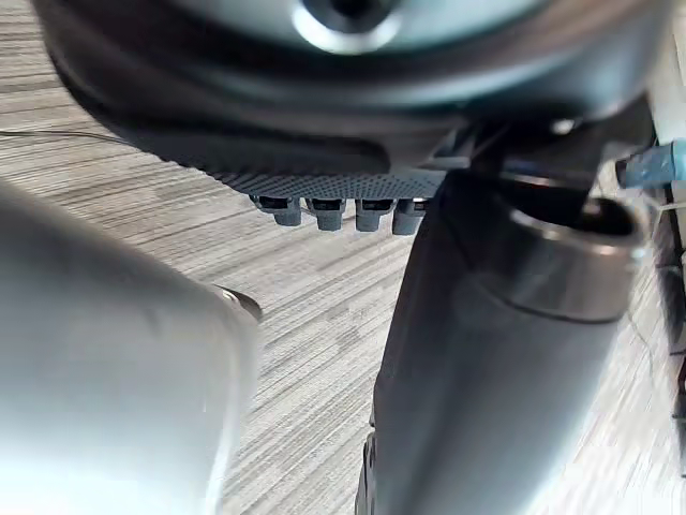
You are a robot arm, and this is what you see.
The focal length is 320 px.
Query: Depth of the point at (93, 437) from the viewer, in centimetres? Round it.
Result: about 14 centimetres
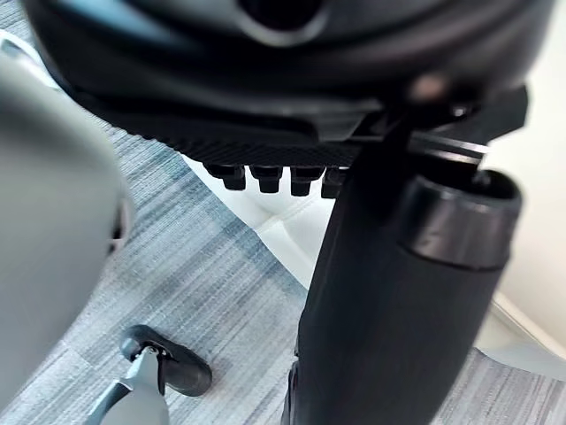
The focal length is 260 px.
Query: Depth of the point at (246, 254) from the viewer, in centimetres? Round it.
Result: about 59 centimetres
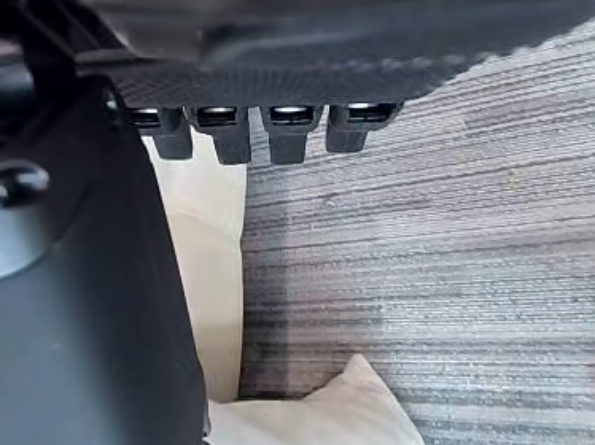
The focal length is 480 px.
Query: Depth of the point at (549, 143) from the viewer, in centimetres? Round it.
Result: about 56 centimetres
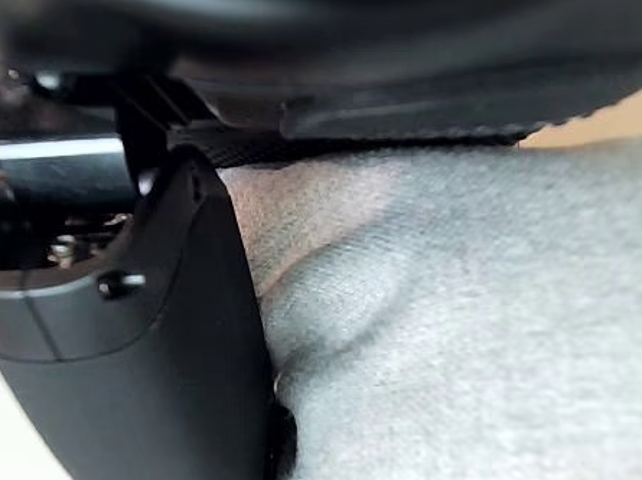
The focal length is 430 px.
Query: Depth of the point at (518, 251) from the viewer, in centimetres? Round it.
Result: about 7 centimetres
